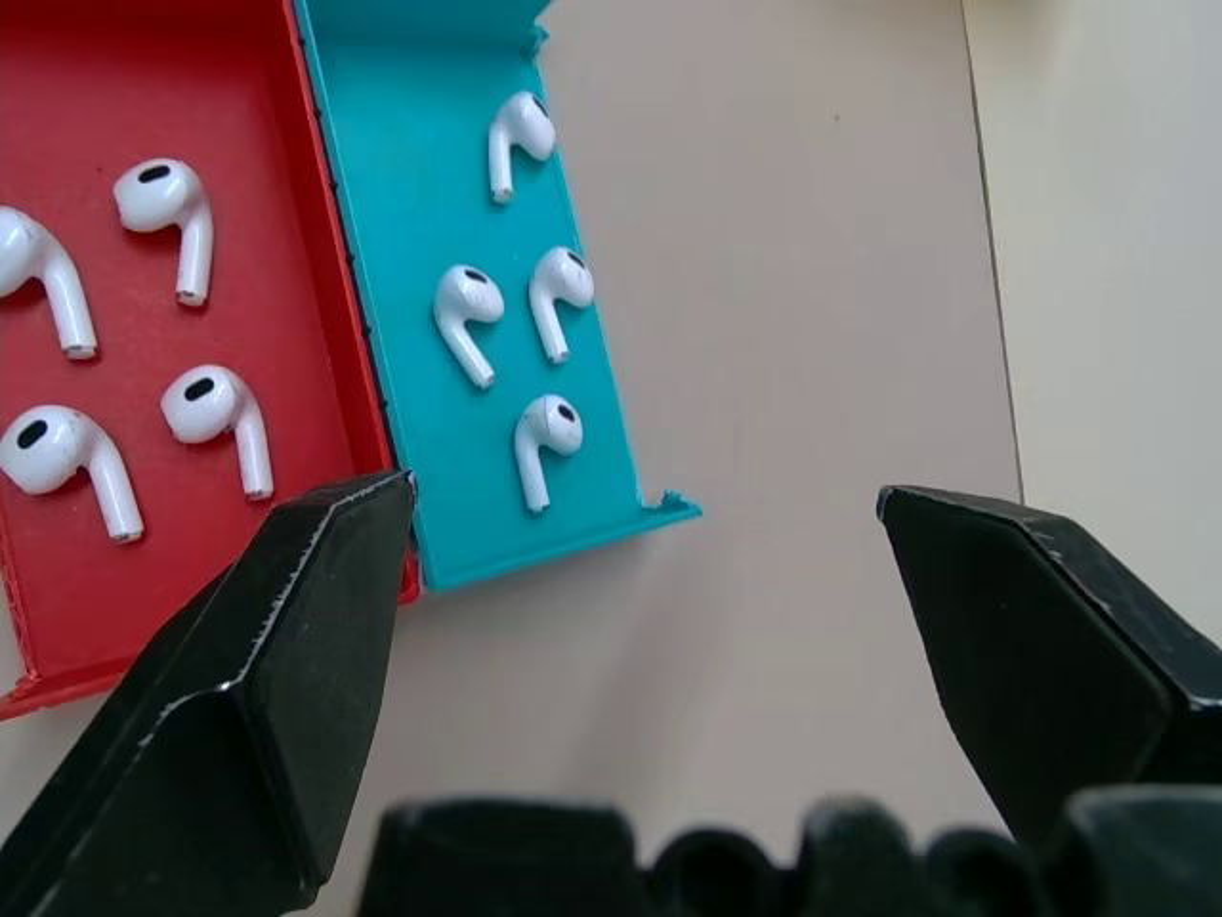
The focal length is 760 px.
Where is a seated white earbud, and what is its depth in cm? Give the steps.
Location: (210, 402)
Edge pixels: (174, 380), (270, 459)
Size in the image = sqrt((270 - 174)**2 + (459 - 380)**2) = 124 px
Physical size ~ 2.4 cm
Distance = focal length * physical size / size in the image = 760 * 2.4 / 124 = 14.7 cm
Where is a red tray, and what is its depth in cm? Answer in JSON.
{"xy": [214, 85], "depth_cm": 17.1}
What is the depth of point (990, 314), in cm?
29.9
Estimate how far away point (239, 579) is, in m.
0.066
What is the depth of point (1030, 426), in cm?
29.7
